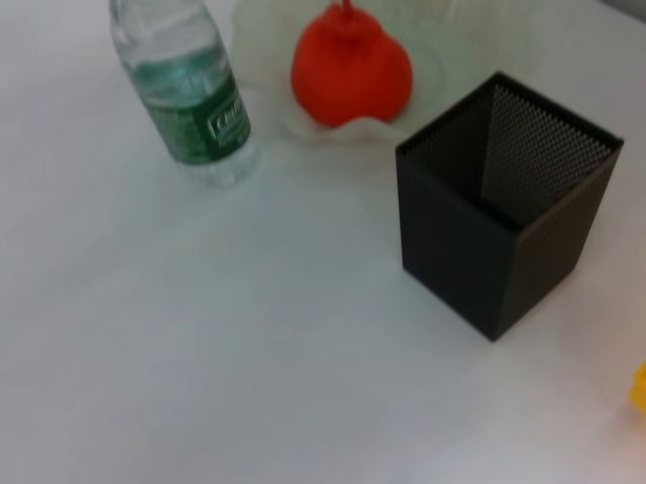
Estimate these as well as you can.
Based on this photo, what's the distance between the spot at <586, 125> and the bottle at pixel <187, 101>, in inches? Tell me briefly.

About 8.6 in.

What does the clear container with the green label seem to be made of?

Clear plastic

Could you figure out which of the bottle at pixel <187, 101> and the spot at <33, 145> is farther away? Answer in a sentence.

The spot at <33, 145> is deeper.

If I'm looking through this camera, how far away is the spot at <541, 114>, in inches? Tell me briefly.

Close to 11.6 in.

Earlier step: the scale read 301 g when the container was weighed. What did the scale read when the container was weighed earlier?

The scale read 301 g.

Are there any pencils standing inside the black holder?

No, the black holder looks empty.

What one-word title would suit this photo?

Tabletop

